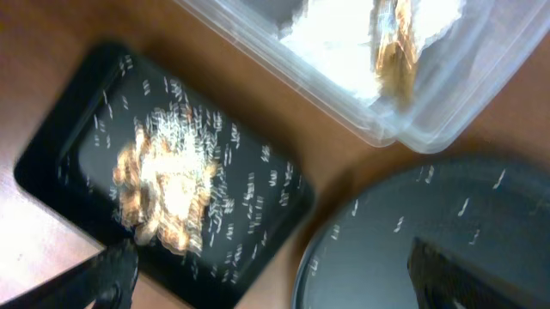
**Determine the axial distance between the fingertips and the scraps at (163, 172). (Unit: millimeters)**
Ignoring sideways offset, the scraps at (163, 172) is ahead of the fingertips along the gripper's axis by 198 mm.

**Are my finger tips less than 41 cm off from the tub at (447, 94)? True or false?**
True.

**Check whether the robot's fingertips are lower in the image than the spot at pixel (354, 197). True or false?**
True.

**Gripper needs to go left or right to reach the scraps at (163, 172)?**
Compared with the jaws, the scraps at (163, 172) is off to the left.

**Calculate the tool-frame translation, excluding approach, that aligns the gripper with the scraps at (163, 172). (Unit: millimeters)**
The in-plane displacement from the gripper axis to the scraps at (163, 172) amounts to 124 mm left and 80 mm down.

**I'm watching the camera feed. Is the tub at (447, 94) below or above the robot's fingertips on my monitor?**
In the photo, the tub at (447, 94) is above the robot's fingertips.

